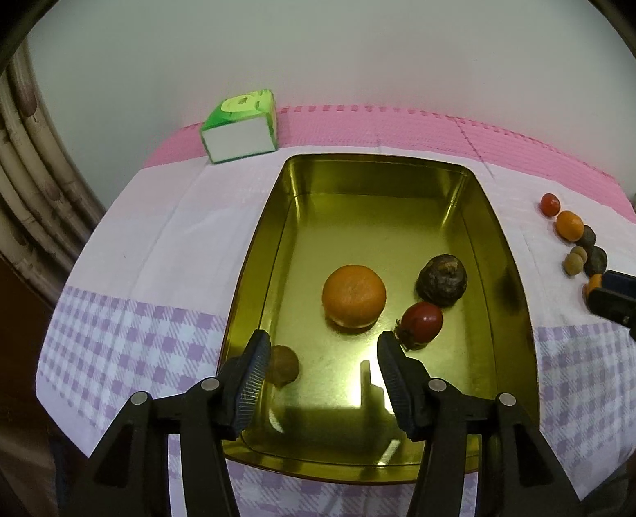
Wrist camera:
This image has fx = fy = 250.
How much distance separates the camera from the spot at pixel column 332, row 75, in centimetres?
35.9 cm or so.
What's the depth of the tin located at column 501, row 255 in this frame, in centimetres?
Depth: 14.7 cm.
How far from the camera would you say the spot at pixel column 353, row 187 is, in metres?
It's about 0.242 m away.
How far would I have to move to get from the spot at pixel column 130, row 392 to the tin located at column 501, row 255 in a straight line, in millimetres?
It comes to 311 mm.
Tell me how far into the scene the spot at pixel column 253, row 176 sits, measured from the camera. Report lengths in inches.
The spot at pixel column 253, row 176 sits about 11.4 in away.
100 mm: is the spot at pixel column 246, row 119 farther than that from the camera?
Yes
